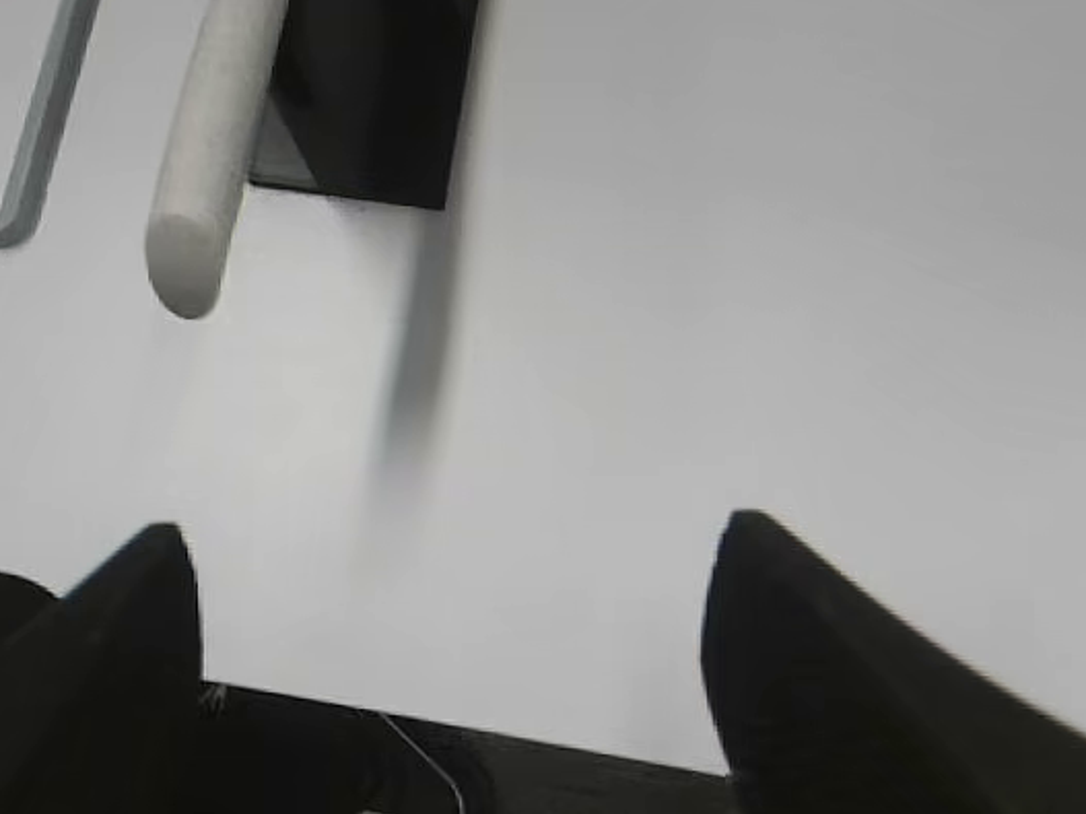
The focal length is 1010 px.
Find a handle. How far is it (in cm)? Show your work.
Position in the image: (213, 137)
Endpoints: (177, 107), (259, 128)
Size in the image = sqrt((259 - 177)^2 + (128 - 107)^2) = 85 px
True size: about 2.0 cm
Depth = focal length * true size / size in the image = 1010 * 2.0 / 85 = 23.8 cm
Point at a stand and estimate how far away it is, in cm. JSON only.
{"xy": [388, 75], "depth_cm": 39.0}
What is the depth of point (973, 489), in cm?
35.7
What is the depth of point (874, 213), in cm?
37.8
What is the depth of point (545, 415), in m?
0.37
